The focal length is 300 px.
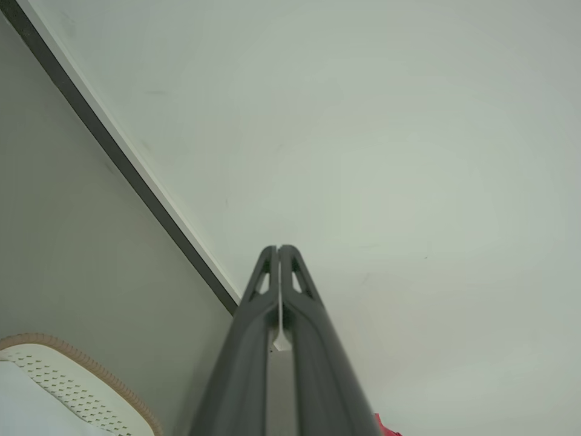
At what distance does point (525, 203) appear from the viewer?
679 millimetres

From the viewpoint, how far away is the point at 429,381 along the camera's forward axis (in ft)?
3.451

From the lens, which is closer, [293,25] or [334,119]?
[293,25]

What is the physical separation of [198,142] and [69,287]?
38.1cm

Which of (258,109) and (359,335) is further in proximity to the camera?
(359,335)

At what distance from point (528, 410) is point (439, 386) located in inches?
15.71

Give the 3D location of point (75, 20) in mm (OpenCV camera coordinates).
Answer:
(-409, -378, 537)

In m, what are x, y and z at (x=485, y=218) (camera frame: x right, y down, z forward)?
(0.452, 0.001, 0.705)

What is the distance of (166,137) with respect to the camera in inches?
25.52

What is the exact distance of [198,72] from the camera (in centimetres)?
57.8

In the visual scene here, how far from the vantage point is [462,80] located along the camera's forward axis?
0.562 m

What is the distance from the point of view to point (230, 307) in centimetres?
91.3

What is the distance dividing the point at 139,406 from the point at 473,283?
2.704 ft

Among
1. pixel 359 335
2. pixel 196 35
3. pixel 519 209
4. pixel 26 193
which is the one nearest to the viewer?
pixel 26 193

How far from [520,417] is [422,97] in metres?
1.339

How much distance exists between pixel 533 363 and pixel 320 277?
785 millimetres

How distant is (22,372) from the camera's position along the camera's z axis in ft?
1.064

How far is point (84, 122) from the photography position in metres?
0.630

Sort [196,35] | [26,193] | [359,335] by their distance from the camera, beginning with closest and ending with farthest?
[26,193] < [196,35] < [359,335]

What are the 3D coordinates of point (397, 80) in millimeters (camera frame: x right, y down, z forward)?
(198, -256, 568)

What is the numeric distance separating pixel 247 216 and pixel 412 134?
410mm

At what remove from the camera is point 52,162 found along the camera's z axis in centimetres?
53.6

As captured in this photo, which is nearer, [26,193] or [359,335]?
[26,193]
